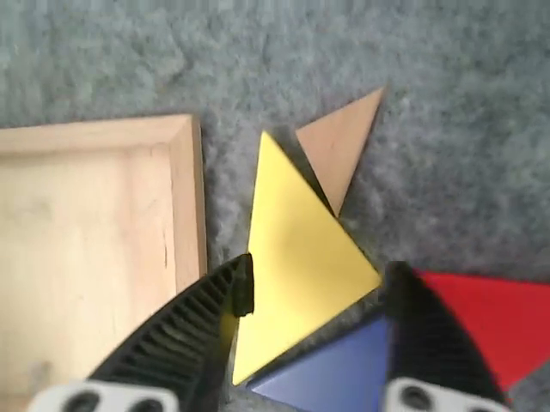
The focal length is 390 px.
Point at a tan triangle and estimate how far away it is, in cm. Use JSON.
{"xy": [339, 146], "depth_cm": 13.9}
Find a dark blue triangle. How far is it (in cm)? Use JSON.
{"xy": [336, 373], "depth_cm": 14.1}
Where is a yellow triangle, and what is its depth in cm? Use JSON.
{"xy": [296, 249], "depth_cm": 14.3}
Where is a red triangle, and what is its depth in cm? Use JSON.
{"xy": [481, 323], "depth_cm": 13.3}
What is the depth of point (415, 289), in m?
0.107
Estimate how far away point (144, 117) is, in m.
0.159
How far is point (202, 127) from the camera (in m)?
0.155
